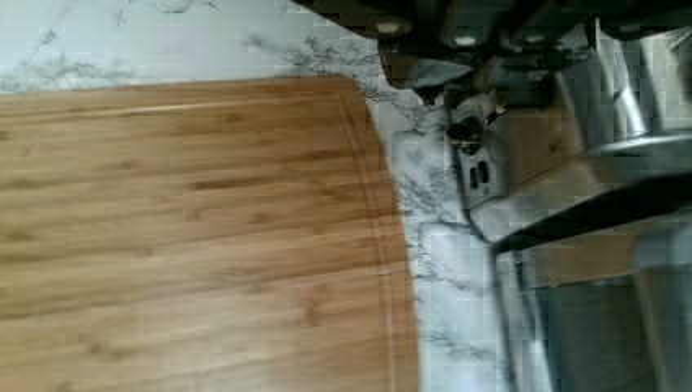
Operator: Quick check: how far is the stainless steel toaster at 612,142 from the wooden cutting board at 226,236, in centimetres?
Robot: ~25.5 cm
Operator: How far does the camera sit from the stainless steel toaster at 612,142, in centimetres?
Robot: ~26.5 cm
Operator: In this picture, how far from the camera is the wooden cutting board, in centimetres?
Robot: ~36.3 cm
